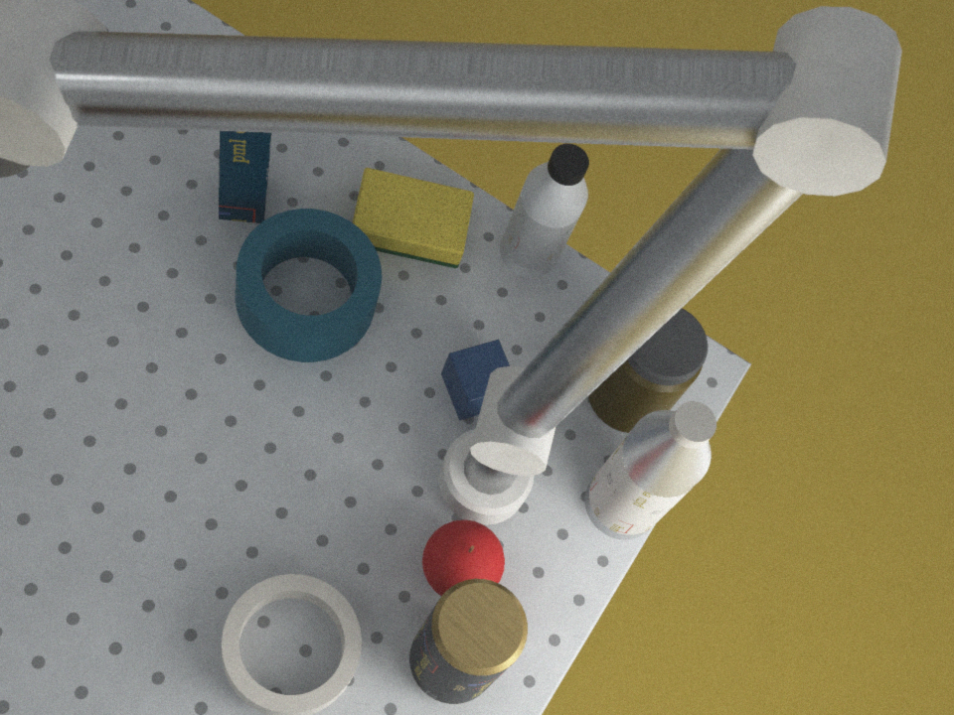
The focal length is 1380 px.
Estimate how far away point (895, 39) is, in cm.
58.4
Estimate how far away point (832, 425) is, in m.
1.930
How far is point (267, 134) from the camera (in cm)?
102.9
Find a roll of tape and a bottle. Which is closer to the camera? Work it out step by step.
Roll of tape: at (320, 244), depth ≈ 112.7 cm
Bottle: at (651, 471), depth ≈ 97.7 cm
Depths: 97.7 < 112.7
Closer to the camera: bottle
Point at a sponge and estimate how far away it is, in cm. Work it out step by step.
Pixel: (413, 216)
Endpoints: (355, 205), (467, 230)
Size in pixels = √((467 - 355)² + (230 - 205)²) = 115 px
Real size ≈ 9.5 cm
Distance from the camera = focal length × real size / size in pixels = 1380 × 9.5 / 115 = 114.0 cm
